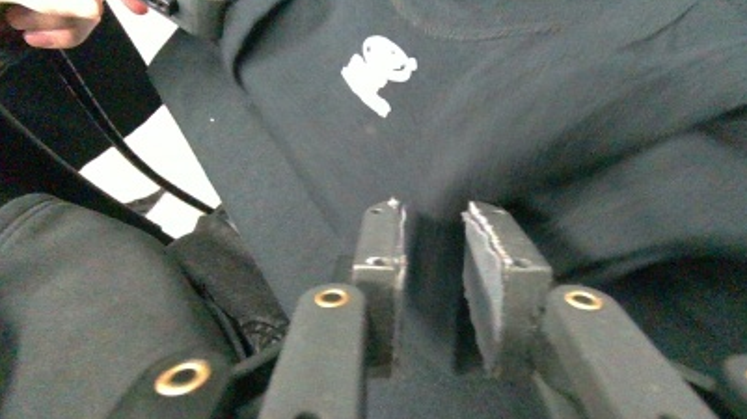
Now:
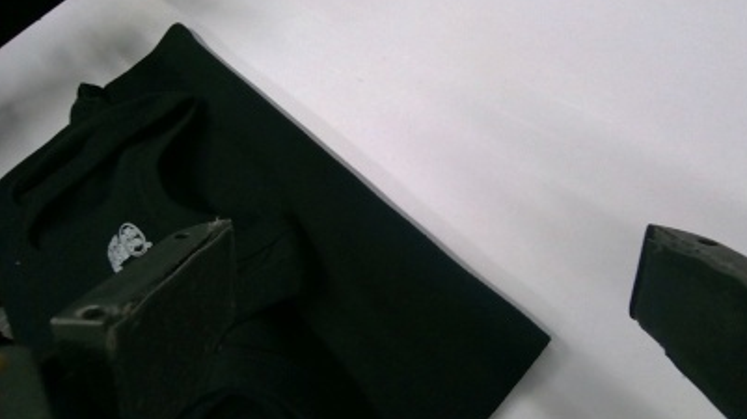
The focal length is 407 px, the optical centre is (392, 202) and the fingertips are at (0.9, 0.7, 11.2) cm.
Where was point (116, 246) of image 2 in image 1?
[361, 67]
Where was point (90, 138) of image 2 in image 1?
out of view
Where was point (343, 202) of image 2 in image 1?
out of view
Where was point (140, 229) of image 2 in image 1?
[396, 43]
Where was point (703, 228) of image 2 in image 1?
out of view
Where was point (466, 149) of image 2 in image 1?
out of view
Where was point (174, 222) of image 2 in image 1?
[456, 24]
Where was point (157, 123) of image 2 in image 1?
out of view
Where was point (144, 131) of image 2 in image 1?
out of view
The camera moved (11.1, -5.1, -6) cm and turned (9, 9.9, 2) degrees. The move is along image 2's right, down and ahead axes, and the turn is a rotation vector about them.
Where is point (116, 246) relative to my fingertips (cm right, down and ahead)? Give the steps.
Match in image 1: (361, 67)
Lens distortion: small
Without the rotation = (361, 67) rotated by (-9, -9.9, -2) degrees = (287, 135)
Parallax in x = 287 − 116 = 171 px
Pixels from centre = 287 − 392 = -105 px
Depth = (focal length × move right − pixels from centre × move ahead) / parallax = (407 × 11.1 − (-105) × (-6)) / 171 = (4517.7 − 630) / 171 = 3887.7 / 171 = 22.7 cm
Right of the camera ≈ -15.6 cm
Down from the camera ≈ 2.5 cm
Offset = (right, down, depth) − fingertips = (-15.6, 2.5, 22.7) − (0.9, 0.7, 11.2) = (-16.5, 1.8, 11.5) cm
Is that point where the fingertips would close? no
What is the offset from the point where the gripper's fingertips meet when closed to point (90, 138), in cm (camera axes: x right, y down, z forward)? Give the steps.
Match in image 1: out of view, so can't triangulate
Depth by eye ≈ 25.4 cm
Right of the camera ≈ -19.1 cm
Down from the camera ≈ -4.1 cm
Offset = (right, down, depth) − fingertips = (-19.1, -4.1, 25.4) − (0.9, 0.7, 11.2) = (-20.0, -4.8, 14.2) cm
Is that point where the fingertips would close? no
